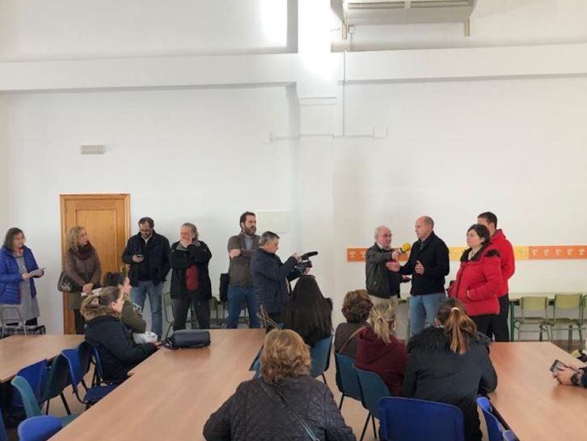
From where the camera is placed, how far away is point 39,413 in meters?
3.43

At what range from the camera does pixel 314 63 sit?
7.83 m

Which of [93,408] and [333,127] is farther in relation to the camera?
[333,127]

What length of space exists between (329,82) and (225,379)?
501cm

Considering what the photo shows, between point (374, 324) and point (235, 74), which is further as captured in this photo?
point (235, 74)

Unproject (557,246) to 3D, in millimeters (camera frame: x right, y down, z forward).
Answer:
(3199, 314, 7721)

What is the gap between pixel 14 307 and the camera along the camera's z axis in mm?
7003

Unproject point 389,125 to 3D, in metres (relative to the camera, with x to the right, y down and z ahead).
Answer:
(1.17, -1.16, 7.92)

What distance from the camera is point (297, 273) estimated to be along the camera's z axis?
6.09 meters

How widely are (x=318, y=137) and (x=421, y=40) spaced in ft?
5.65

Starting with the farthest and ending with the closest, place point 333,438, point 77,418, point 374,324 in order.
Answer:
point 374,324, point 77,418, point 333,438

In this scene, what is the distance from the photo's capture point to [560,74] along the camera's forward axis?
7587 millimetres

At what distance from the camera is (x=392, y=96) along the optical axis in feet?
26.0

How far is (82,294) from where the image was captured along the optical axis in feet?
24.6

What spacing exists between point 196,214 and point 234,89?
1.65 m

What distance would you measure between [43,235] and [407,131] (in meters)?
4.83

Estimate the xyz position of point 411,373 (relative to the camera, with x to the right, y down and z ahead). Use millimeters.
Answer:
(605, 780, 3235)

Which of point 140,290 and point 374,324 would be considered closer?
point 374,324

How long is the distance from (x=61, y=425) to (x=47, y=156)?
241 inches

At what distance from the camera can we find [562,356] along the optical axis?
4003 mm

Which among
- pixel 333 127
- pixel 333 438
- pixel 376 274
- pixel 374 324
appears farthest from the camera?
pixel 333 127

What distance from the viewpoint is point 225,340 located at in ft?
15.6

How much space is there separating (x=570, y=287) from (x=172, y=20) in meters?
5.92
